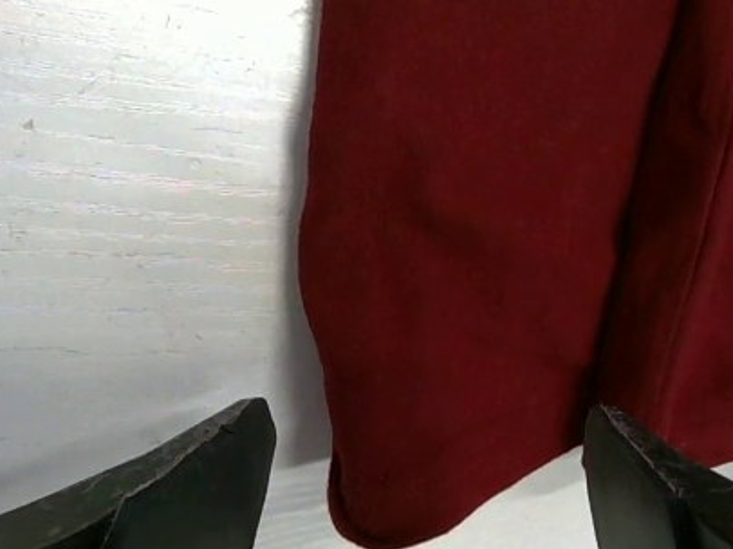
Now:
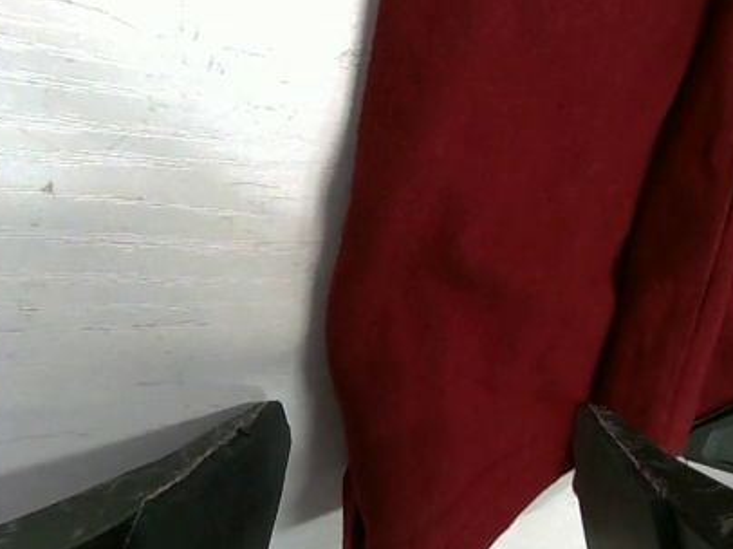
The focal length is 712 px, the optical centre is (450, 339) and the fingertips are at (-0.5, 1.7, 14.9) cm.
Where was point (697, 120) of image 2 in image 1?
[685, 74]
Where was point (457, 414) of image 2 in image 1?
[445, 363]
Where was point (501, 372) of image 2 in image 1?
[490, 326]
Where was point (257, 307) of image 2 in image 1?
[232, 245]
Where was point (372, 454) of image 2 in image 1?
[350, 390]
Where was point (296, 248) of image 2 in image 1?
[267, 191]
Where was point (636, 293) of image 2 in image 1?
[637, 253]
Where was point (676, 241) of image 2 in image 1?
[671, 197]
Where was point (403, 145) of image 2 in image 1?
[352, 89]
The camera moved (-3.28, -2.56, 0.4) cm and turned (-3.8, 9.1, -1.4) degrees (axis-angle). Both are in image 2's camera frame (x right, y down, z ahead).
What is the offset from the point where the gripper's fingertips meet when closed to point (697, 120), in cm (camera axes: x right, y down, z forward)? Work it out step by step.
Match in image 1: (685, 74)
Lens distortion: small
Corrected for the turn = (685, 74) rotated by (3.8, -9.1, 1.4) degrees = (576, 35)
Parallax in x = 576 - 697 = -121 px
Pixels from centre = 576 - 450 = 126 px
Depth = (focal length * move right - pixels from centre * move ahead) / parallax = (712 * (-3.28) - 126 * 0.4) / (-121) = (-2335.36 - 50.4) / (-121) = -2385.76 / (-121) = 19.7 cm
Right of the camera = (x - centre x) * depth / focal length = (697 - 450) * 19.7 / 712 = 6.8 cm
Down from the camera = (y - centre y) * depth / focal length = (120 - 339) * 19.7 / 712 = -6.1 cm
Offset = (right, down, depth) - fingertips = (6.8, -6.1, 19.7) - (-0.5, 1.7, 14.9) = (7.3, -7.8, 4.8) cm
If I closed now, would that point be between the fingertips? no
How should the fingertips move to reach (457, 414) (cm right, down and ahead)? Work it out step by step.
Match in image 1: (445, 363)
Lens distortion: small
Corrected for the turn = (445, 363) rotated by (3.8, -9.1, 1.4) degrees = (331, 314)
Parallax in x = 331 - 457 = -126 px
Pixels from centre = 331 - 450 = -119 px
Depth = (focal length * move right - pixels from centre * move ahead) / parallax = (712 * (-3.28) - (-119) * 0.4) / (-126) = (-2335.36 - (-47.6)) / (-126) = -2287.76 / (-126) = 18.2 cm
Right of the camera = (x - centre x) * depth / focal length = (457 - 450) * 18.2 / 712 = 0.2 cm
Down from the camera = (y - centre y) * depth / focal length = (414 - 339) * 18.2 / 712 = 1.9 cm
Offset = (right, down, depth) - fingertips = (0.2, 1.9, 18.2) - (-0.5, 1.7, 14.9) = (0.7, 0.2, 3.3) cm
If I closed now, would that point be between the fingertips? no
